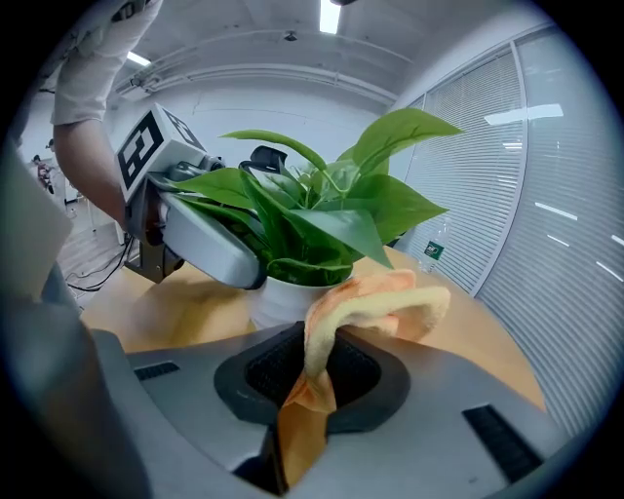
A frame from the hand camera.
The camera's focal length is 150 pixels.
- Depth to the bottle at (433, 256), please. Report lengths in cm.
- 47.8 cm.
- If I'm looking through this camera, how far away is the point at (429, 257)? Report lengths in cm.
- 49.0 cm.
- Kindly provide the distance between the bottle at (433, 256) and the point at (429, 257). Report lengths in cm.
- 1.6 cm.
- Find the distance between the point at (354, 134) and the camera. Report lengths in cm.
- 219.0 cm.
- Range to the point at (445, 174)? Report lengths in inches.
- 32.1 in.
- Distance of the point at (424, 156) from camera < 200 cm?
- Yes.
